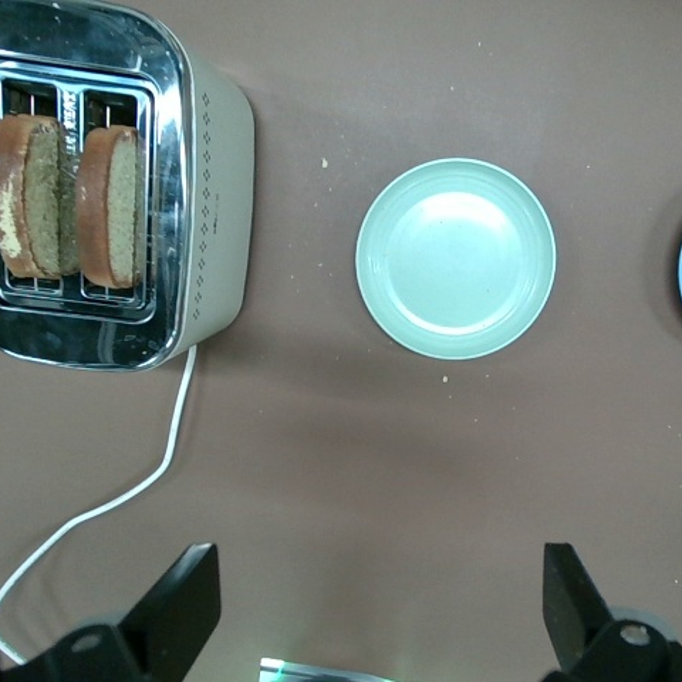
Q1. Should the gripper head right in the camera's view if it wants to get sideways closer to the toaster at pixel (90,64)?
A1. No.

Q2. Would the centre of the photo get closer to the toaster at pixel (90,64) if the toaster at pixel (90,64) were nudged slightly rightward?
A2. Yes.

